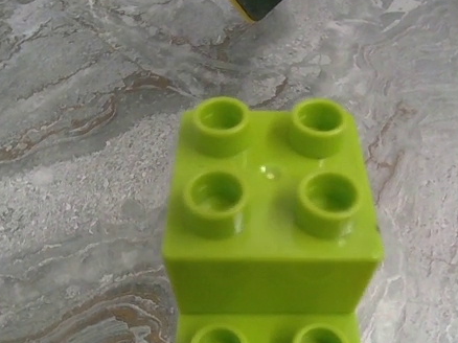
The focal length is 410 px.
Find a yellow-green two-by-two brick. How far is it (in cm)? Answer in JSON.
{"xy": [273, 251], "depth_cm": 5.9}
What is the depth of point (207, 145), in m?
0.067
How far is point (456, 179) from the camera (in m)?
0.233
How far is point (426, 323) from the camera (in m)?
0.184
